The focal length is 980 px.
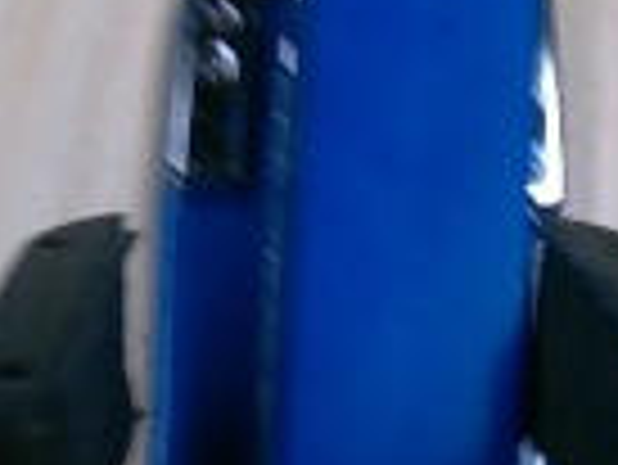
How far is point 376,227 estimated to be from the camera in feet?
0.281

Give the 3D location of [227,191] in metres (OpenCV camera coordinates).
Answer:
(-0.010, -0.005, 0.118)

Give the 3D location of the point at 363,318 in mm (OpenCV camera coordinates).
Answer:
(5, 7, 84)

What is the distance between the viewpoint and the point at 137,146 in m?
0.150

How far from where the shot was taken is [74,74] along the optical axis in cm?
15.4

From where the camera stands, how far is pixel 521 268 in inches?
3.42

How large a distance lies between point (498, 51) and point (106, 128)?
0.256 feet

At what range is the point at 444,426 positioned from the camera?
0.083 meters

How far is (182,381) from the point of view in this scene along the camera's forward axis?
0.349ft

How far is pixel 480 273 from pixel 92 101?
8.6cm

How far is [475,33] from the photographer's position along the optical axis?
90mm

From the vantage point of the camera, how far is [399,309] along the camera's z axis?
8.4cm

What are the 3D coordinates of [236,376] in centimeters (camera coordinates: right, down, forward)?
(-0.8, 1.6, 10.6)

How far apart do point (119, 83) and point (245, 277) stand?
55 mm

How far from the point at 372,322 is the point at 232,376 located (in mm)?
28

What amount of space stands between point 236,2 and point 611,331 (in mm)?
70

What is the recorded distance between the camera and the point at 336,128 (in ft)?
0.287
